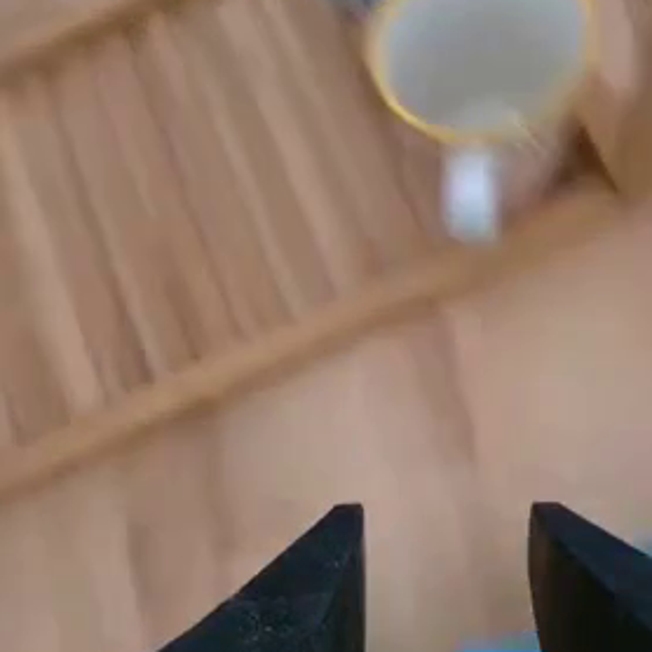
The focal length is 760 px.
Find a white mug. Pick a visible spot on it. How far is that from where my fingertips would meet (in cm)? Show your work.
Where the fingertips would meet: at (456, 532), depth ≈ 10.9 cm
White mug: at (479, 36), depth ≈ 29.5 cm
Ahead = object depth - fingertip depth = 29.5 - 10.9 = 18.6 cm
Right of the fingertips ≈ 2.7 cm
Down from the fingertips ≈ -16.1 cm
Distance = √(ahead² + right² + down²) = √(18.6² + 2.7² + (-16.1)²) = 24.7 cm
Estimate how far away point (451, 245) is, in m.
0.389
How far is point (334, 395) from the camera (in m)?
0.383
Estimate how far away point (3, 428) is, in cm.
40.8
